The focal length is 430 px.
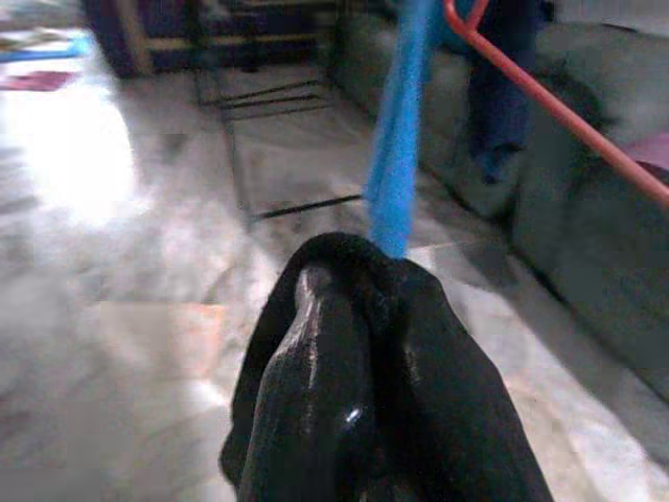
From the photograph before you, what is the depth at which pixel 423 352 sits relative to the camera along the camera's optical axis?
0.062 metres

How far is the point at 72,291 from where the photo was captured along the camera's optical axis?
3.431 ft

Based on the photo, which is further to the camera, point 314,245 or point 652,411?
point 652,411

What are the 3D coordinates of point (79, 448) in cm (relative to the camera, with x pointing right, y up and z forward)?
(-48.9, -37.5, 80.3)

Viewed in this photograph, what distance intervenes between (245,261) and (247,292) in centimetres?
11.0

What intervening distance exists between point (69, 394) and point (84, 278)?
1.067 feet

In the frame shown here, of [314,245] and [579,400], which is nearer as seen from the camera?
[314,245]

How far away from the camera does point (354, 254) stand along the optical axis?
82mm

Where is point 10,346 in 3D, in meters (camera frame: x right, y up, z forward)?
(-0.715, -0.210, 0.927)

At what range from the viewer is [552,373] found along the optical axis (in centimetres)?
93.9

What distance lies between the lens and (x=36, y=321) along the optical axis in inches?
38.41

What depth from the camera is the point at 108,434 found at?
0.817 m

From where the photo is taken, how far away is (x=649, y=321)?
0.828 meters

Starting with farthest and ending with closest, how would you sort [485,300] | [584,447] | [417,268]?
[485,300], [584,447], [417,268]

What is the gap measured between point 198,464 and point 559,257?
906 millimetres

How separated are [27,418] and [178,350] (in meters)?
0.299

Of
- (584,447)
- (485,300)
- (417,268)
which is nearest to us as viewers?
(417,268)

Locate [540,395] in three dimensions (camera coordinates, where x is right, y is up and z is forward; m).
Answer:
(0.436, -0.310, 0.902)

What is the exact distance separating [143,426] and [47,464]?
0.175 m

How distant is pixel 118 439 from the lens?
0.811 meters

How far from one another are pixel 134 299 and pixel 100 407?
27.1 cm

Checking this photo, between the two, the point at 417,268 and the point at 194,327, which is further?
the point at 194,327

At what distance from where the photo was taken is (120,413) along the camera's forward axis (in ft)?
2.756
